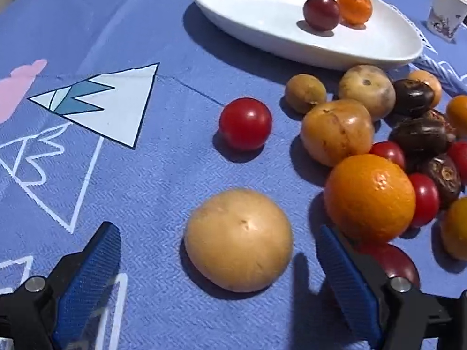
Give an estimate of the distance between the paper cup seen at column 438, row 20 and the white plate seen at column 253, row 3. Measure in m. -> Approximately 0.320 metres
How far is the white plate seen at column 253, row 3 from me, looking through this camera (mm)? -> Approximately 304 millimetres
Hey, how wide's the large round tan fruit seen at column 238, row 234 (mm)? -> Approximately 42 millimetres
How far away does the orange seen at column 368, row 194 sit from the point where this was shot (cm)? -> Approximately 11.0 centimetres
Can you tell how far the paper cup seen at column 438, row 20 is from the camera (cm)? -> Approximately 32.7 centimetres
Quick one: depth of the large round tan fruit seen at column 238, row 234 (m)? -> Approximately 0.106 metres
